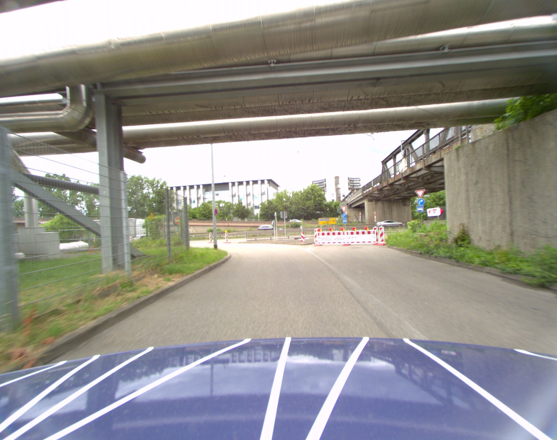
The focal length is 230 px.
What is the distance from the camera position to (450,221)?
9323mm

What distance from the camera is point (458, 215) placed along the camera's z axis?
8.80m

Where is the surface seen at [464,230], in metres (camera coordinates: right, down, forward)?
(7.15, 0.39, 8.51)

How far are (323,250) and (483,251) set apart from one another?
9.09 meters

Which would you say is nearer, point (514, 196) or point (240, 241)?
point (514, 196)

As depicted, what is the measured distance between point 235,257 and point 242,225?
147 ft

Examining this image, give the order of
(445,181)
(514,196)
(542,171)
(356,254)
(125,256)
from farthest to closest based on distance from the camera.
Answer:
1. (356,254)
2. (445,181)
3. (514,196)
4. (542,171)
5. (125,256)

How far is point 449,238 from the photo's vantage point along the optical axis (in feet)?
28.9

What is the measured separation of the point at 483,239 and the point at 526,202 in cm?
193

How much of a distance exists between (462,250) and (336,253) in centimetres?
629

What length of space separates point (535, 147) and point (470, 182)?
2.38 meters

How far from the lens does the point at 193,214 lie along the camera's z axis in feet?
251

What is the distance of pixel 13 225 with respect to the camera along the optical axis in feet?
10.1

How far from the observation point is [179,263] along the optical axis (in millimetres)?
8668

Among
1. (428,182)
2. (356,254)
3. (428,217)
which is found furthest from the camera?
(428,182)

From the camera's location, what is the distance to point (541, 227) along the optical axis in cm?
576

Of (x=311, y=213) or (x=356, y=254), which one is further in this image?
(x=311, y=213)

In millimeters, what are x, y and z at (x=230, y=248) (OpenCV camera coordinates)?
(-4468, 2703, 21760)

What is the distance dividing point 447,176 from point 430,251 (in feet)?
10.8

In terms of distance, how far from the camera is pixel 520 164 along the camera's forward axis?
6.28 m

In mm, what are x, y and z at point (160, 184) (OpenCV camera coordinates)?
(-37380, -11183, 74769)

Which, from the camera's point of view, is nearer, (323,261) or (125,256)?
(125,256)

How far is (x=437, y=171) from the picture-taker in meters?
18.9
